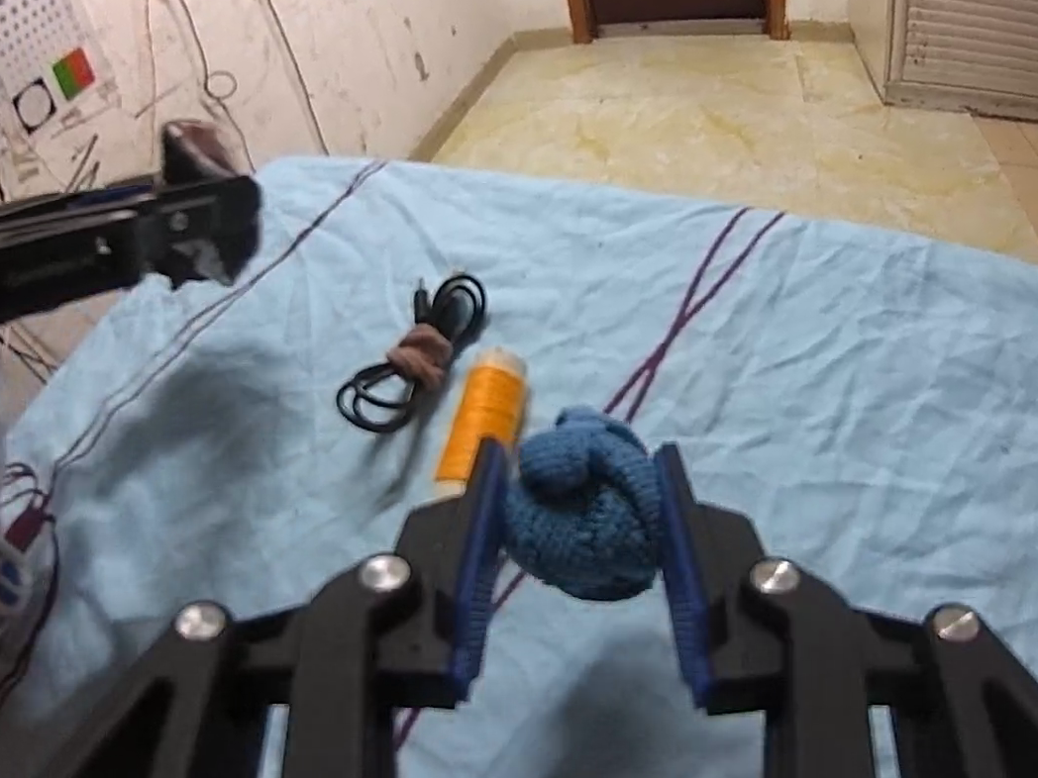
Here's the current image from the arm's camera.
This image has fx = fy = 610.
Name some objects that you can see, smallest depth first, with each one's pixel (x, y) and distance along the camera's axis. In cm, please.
1. orange thread spool: [491, 404], 18.2 cm
2. coiled black cable: [380, 398], 19.4 cm

